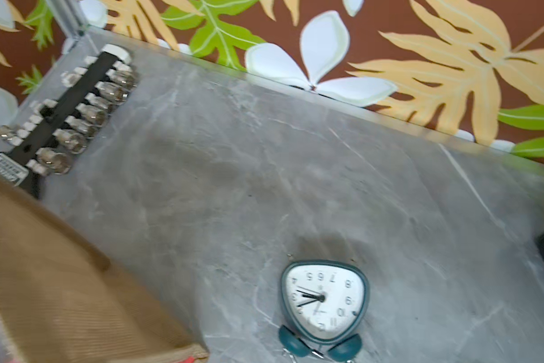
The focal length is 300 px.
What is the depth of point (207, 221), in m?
0.40
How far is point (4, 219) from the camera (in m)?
0.19
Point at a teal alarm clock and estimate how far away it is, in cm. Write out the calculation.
Position in the image: (322, 287)
Opposite edges: (286, 319), (359, 322)
Size in the image = sqrt((359 - 286)^2 + (322 - 319)^2) = 73 px
Physical size: about 6.9 cm
Depth = focal length * physical size / size in the image = 300 * 6.9 / 73 = 28.4 cm
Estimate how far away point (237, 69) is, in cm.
51.0
